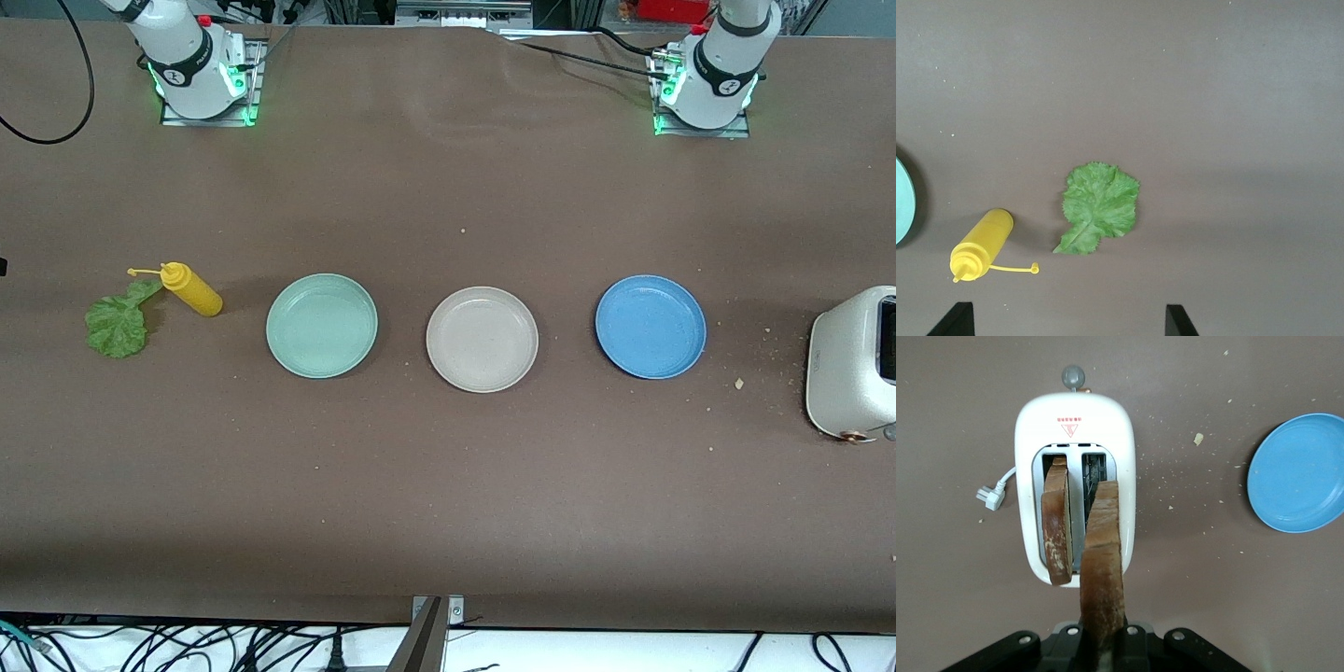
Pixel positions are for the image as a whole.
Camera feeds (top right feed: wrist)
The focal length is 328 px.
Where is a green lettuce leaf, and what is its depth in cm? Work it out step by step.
Position in the image: (1099, 205)
Edges: (1091, 252), (1107, 164)
Size in pixels = sqrt((1107 - 1091)**2 + (252 - 164)**2) = 89 px
Real size ~ 14.3 cm
Depth = focal length * real size / size in pixels = 328 * 14.3 / 89 = 52.7 cm
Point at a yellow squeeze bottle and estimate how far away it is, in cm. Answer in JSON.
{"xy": [983, 242], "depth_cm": 40.0}
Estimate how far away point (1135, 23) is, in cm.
44.1
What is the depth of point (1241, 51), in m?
0.448
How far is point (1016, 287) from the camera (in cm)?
55.5
